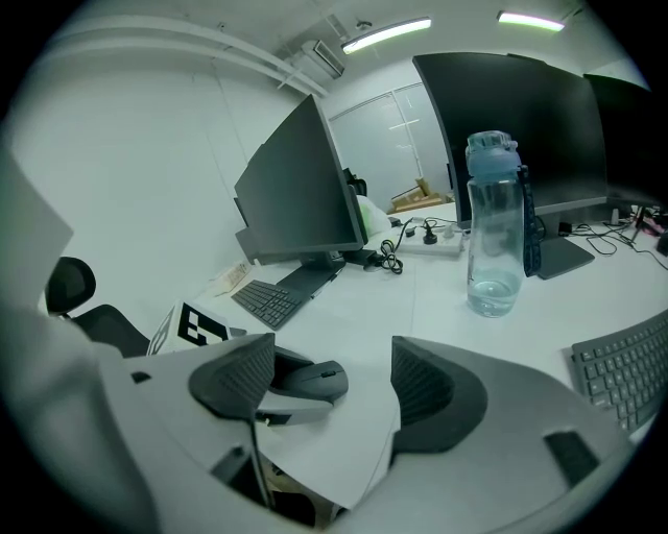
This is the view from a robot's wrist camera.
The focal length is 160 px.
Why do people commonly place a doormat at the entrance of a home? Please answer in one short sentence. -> A doormat allows people to wipe dirt and moisture from their shoes before entering.
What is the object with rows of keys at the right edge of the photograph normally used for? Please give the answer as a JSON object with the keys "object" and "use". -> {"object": "keyboard", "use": "typing text and commands into a computer"}
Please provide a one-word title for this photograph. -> Workstation
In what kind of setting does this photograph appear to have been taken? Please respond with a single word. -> Office
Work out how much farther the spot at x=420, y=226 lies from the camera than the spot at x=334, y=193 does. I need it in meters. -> around 0.243m
